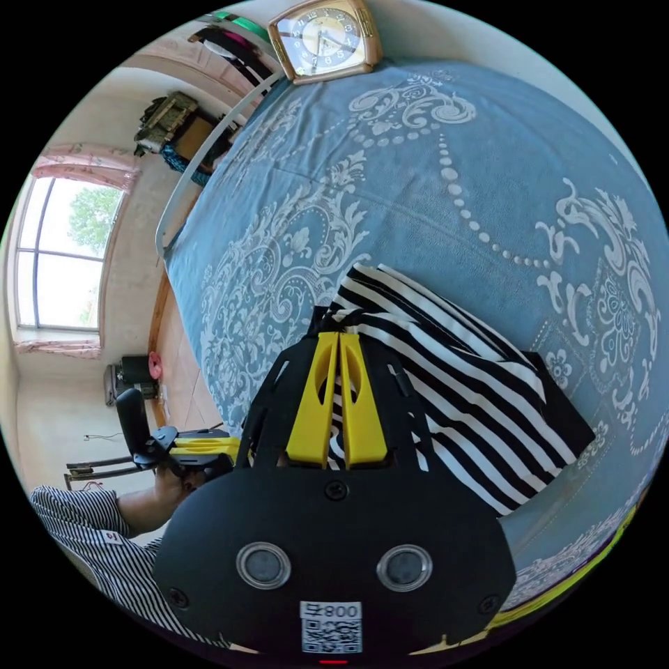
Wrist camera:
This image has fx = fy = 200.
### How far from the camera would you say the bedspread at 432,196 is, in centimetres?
approx. 19.1 centimetres

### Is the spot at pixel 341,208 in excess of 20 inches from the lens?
no

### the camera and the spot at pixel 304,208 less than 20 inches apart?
yes

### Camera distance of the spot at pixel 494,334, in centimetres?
approx. 15.6 centimetres

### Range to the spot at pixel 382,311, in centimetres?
approx. 20.9 centimetres

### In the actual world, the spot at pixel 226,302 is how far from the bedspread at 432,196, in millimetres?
approx. 421 millimetres

